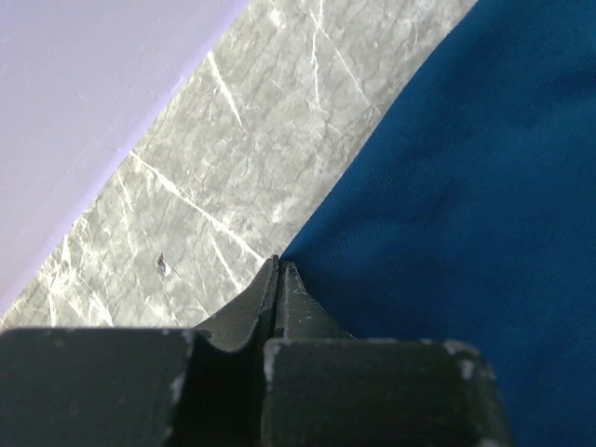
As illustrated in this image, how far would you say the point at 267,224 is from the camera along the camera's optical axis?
0.22 metres

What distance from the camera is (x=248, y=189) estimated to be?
226 mm

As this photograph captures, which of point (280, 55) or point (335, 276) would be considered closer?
point (335, 276)

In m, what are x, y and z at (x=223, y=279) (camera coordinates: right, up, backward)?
(-0.045, -0.033, -0.222)

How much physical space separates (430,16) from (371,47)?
0.116 feet

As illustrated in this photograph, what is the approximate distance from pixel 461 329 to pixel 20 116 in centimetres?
26.8

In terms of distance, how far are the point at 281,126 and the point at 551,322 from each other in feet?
0.56

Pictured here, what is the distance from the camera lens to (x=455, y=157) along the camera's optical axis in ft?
0.55

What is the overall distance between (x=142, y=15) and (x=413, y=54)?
0.16 m

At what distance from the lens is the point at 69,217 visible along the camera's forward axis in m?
0.28

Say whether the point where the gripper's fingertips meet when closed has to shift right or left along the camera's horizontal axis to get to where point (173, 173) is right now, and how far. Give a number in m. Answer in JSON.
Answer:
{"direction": "left", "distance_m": 0.079}

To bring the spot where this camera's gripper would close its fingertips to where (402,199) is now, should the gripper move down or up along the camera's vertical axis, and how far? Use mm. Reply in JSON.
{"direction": "up", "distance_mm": 30}

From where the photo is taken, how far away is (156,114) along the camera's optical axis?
266mm

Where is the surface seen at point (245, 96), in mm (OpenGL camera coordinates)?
(-34, 85, -239)

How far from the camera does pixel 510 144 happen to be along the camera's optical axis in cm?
16.4

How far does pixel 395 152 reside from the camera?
6.51 inches

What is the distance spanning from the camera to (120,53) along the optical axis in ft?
0.74

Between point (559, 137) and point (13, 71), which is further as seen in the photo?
point (13, 71)

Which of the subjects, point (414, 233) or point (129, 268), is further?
point (129, 268)

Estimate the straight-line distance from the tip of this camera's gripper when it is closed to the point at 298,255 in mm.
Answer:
18

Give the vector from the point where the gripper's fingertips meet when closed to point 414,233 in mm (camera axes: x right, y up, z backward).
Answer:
(61, 14, -19)

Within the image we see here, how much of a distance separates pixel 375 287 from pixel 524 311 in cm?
6.4

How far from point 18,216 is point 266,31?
8.52 inches

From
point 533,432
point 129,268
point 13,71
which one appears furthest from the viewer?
point 129,268

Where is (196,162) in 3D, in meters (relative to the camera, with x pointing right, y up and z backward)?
(-0.067, 0.043, -0.245)

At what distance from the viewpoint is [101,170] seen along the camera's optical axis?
10.72 inches

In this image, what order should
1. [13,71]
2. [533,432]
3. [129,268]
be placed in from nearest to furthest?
[533,432], [13,71], [129,268]
